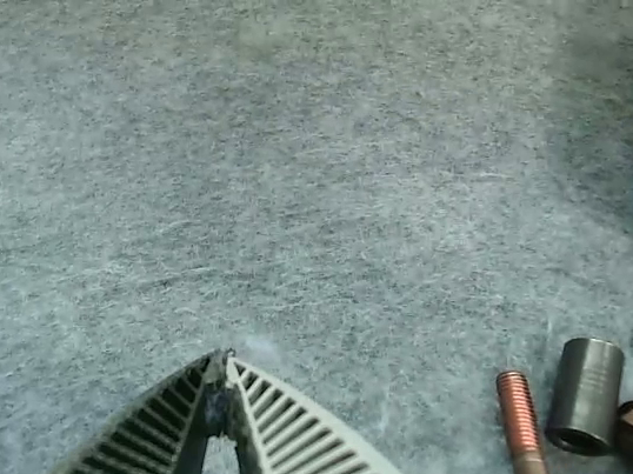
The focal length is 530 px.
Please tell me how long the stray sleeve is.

approximately 3.7 cm

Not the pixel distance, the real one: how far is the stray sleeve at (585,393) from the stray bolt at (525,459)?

approximately 2.8 cm

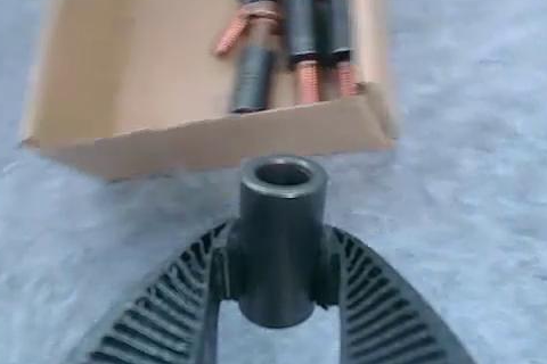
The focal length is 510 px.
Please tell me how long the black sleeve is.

approximately 4.0 cm

